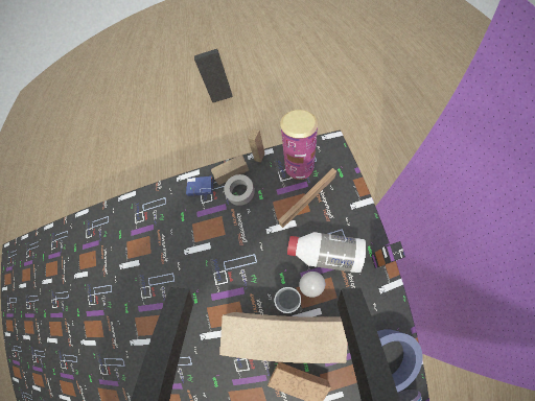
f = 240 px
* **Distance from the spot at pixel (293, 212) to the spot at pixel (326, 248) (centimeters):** 8.6
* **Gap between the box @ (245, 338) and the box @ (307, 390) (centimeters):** 1.9
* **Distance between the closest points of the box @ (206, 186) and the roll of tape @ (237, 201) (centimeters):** 2.8
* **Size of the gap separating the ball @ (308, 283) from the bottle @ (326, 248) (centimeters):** 0.8
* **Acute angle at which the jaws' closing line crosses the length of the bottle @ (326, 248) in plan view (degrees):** 12
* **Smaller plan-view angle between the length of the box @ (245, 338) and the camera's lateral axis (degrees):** 4
